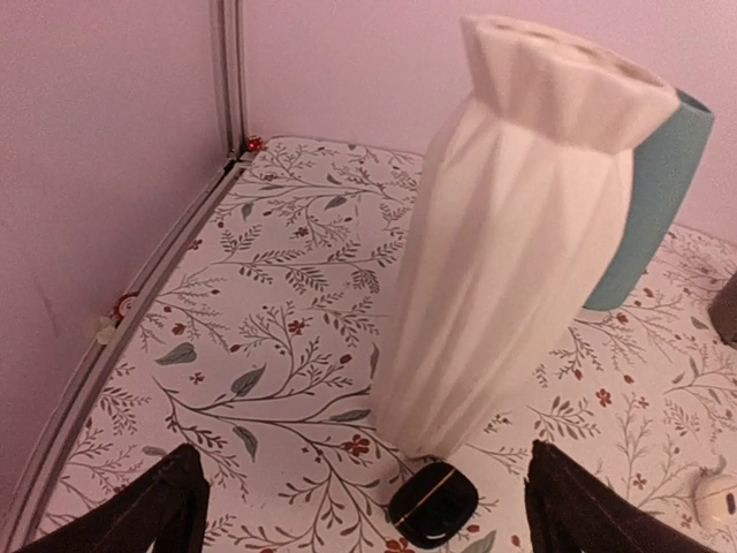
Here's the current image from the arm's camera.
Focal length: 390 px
Prompt: Would point <428, 62> be farther from the viewpoint than point <40, 311>? Yes or no?
Response: Yes

Prompt: Point <592, 207> — depth?
Response: About 3.9 inches

Prompt: camera to point <648, 259> longer than camera to point <402, 430>? Yes or no?
Response: Yes

Prompt: distance camera point <240, 252>
Response: About 14.0 inches

